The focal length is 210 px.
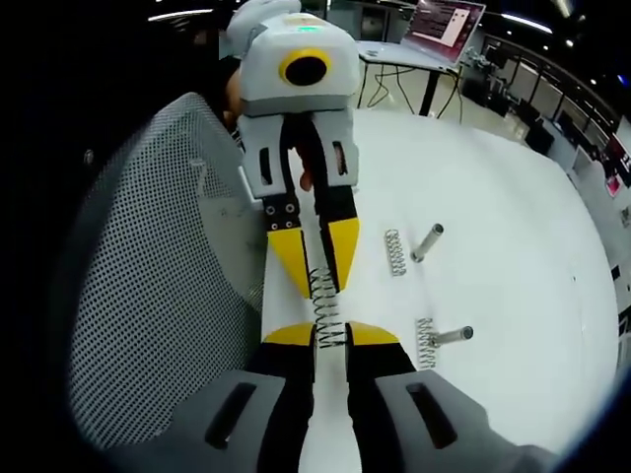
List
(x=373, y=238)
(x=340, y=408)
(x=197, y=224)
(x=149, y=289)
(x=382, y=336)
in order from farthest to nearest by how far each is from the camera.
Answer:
(x=373, y=238) > (x=197, y=224) > (x=340, y=408) > (x=149, y=289) > (x=382, y=336)

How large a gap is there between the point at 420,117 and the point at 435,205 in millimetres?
322

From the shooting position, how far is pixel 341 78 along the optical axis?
0.097 m

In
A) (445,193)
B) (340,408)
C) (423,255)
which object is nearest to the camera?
(340,408)

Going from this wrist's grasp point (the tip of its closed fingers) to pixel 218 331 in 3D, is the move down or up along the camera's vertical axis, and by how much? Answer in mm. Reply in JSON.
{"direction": "down", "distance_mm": 33}

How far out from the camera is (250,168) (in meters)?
0.123

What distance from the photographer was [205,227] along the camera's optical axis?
0.598 feet

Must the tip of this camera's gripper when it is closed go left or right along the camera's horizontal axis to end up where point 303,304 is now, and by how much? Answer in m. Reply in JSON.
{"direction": "left", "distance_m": 0.022}

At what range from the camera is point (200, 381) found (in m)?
0.119

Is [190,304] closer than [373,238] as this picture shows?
Yes

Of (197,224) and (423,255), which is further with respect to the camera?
(423,255)

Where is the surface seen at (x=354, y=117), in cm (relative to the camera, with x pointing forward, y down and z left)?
(40.7, -25.4, -7.1)

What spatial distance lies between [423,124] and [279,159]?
451 millimetres

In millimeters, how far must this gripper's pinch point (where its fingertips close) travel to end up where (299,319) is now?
69

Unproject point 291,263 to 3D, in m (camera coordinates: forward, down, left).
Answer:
(0.126, 0.019, 0.019)

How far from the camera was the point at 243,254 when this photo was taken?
0.738ft

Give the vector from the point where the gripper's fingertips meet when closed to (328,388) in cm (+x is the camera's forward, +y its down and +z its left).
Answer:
(2.2, 7.7, -0.2)

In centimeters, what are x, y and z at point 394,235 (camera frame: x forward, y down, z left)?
(23.7, 0.3, -8.6)

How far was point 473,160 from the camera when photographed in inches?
13.57

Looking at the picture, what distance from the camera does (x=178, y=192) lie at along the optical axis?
156 mm

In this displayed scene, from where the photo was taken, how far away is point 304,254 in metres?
0.127

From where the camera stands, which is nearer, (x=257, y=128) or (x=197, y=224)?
(x=257, y=128)

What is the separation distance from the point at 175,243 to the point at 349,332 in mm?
153

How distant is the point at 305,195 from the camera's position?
0.899 ft

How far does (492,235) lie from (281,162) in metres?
0.309

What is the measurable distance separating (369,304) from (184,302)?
171mm

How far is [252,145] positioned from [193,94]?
122mm
